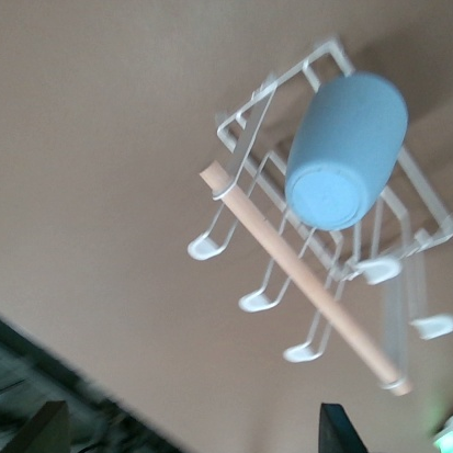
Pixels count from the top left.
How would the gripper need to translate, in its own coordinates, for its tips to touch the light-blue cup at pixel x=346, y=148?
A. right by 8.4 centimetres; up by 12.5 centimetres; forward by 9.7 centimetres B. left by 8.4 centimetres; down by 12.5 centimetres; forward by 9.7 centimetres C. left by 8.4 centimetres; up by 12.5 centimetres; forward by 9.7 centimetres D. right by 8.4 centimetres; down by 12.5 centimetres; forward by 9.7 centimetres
A
